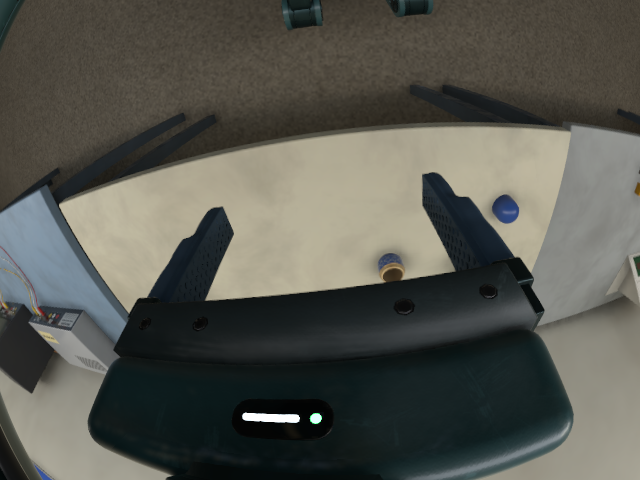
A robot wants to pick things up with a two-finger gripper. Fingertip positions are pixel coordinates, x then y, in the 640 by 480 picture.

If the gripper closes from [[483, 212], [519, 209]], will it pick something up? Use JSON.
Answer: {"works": true}

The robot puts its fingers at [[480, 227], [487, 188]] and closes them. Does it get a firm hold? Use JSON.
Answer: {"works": false, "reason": "misses"}

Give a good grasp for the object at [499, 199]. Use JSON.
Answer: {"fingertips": [[490, 220], [516, 193]]}

